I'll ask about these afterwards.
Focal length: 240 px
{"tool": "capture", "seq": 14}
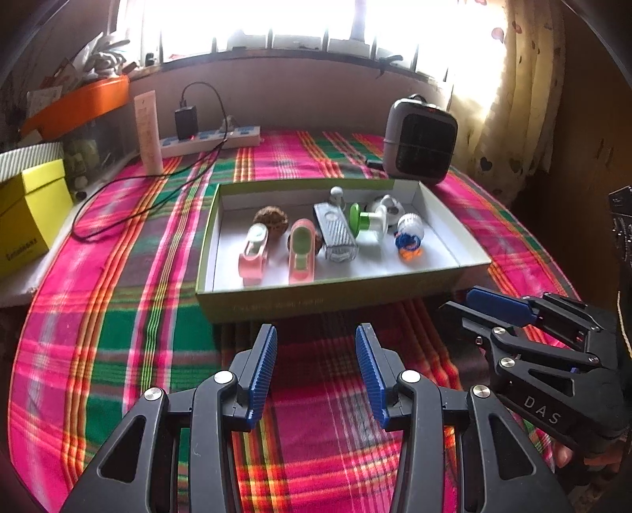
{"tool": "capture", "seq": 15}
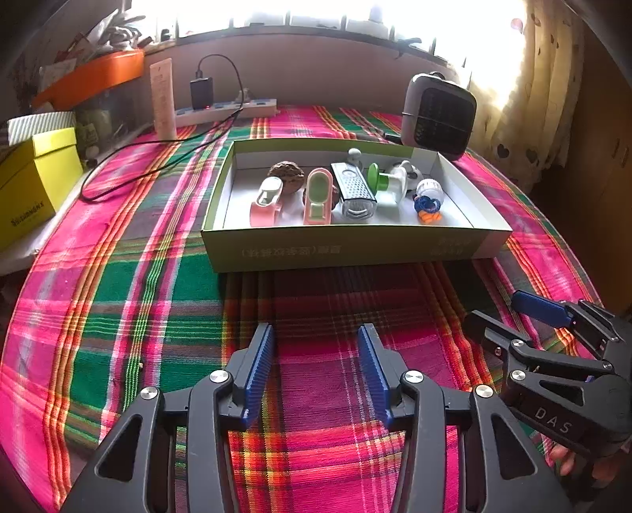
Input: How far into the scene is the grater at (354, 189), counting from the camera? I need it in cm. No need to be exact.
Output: 18 centimetres
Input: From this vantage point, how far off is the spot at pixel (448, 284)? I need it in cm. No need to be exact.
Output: 16 centimetres
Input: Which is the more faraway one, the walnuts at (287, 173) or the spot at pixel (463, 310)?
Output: the walnuts at (287, 173)
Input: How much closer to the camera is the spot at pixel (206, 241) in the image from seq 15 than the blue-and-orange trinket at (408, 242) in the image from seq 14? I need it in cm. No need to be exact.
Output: 9 centimetres
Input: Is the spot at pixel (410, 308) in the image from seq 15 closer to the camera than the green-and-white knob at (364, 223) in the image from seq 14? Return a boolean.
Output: true
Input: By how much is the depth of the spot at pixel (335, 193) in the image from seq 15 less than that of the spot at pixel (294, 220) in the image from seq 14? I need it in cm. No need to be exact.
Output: 7 centimetres
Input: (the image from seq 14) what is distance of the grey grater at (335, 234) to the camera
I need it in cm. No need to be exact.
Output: 20 centimetres
